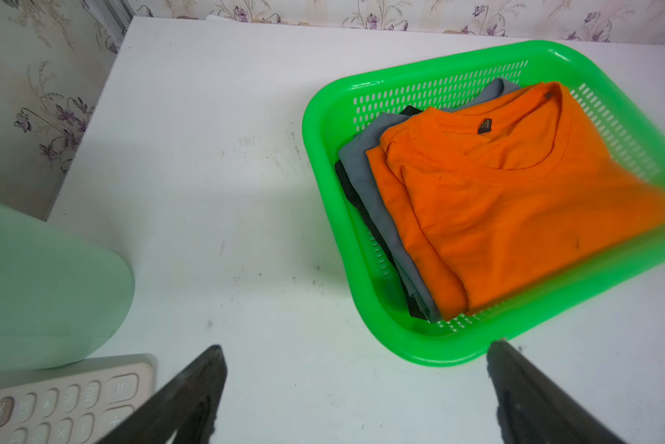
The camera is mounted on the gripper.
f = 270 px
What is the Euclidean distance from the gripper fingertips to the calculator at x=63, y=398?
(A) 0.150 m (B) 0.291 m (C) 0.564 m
(B)
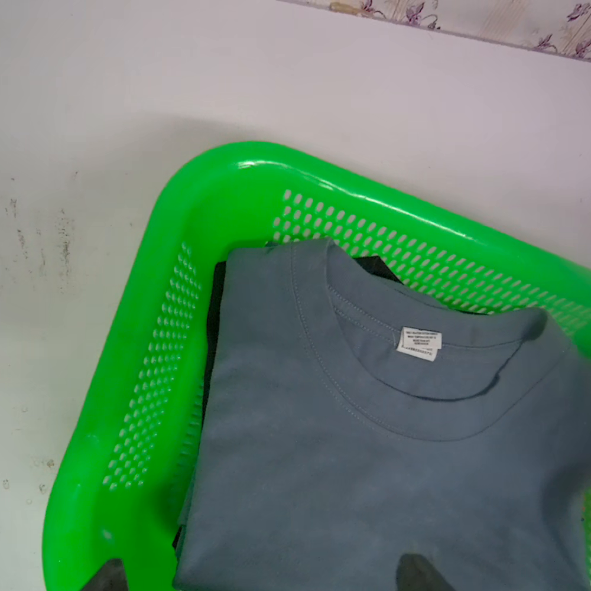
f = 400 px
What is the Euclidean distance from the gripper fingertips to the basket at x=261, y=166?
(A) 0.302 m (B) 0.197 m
(B)
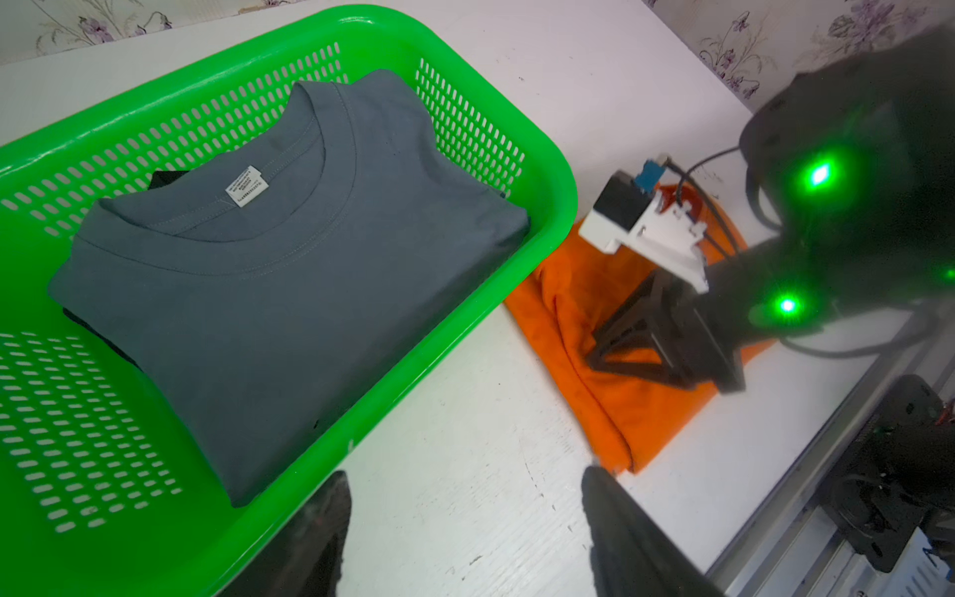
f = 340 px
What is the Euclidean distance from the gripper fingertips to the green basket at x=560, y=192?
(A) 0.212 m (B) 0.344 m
(A)
